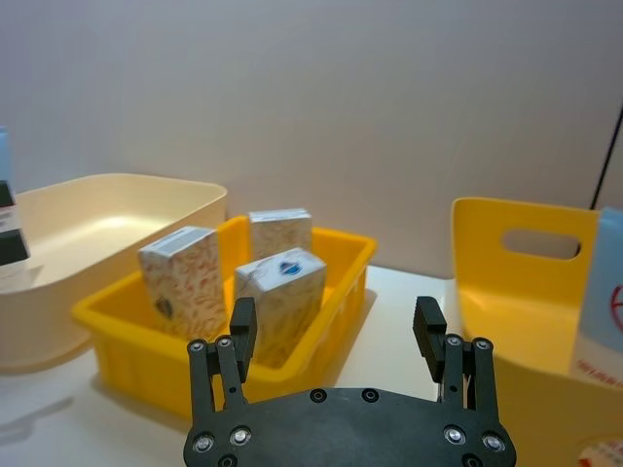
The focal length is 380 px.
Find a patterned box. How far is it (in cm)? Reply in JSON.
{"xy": [180, 265], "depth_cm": 30.3}
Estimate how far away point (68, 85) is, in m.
0.621
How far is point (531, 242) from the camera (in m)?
0.441
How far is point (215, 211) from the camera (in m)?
0.512
